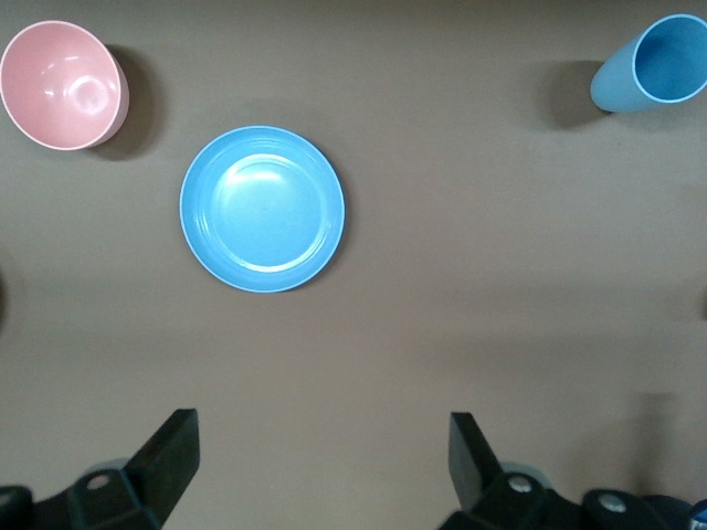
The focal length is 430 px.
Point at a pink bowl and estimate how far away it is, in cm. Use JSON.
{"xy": [62, 85], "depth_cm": 50.3}
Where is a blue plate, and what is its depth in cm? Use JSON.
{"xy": [262, 208], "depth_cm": 53.1}
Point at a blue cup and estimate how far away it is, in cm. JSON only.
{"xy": [650, 65], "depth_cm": 46.7}
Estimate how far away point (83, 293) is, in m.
0.560
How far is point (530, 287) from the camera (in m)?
0.540
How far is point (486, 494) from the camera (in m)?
0.104
